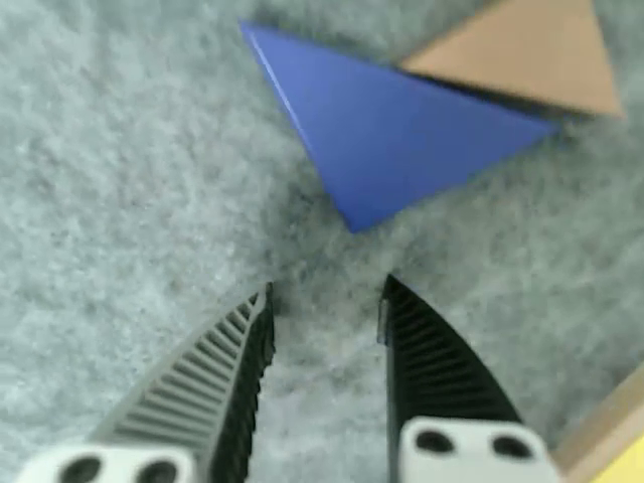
Input: Along the viewing direction, how far away is the dark blue triangle at (393, 141)?
Output: About 9.6 cm.
Input: Estimate how far from the lens the tan triangle at (523, 50) is.
Output: About 8.8 cm.
Input: The spot at (181, 247) and the spot at (261, 442): which one is nearer to the camera?
Output: The spot at (181, 247).
Input: How far into the scene is the spot at (567, 37), counting from the camera?
Output: About 8.8 cm.
